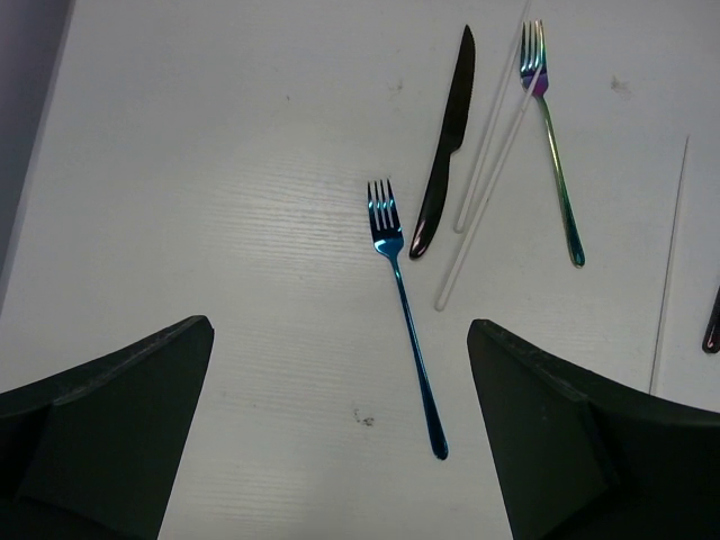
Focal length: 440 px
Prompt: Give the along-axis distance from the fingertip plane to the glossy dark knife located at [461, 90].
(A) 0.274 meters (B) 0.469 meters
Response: A

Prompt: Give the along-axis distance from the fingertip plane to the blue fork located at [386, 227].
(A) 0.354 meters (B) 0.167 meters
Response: B

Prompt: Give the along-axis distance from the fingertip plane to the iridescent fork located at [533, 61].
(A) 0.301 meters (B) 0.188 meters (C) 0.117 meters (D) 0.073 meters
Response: A

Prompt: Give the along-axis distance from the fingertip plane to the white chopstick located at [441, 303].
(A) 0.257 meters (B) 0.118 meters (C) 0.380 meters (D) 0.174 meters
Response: B

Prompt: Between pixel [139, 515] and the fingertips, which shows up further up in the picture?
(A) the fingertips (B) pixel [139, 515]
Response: A

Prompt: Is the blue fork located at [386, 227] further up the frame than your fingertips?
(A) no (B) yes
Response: B

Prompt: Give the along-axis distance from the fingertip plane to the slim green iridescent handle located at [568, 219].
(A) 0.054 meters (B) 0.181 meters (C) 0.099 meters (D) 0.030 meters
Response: B

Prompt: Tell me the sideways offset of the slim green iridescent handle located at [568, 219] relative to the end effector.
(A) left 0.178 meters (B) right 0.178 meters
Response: B

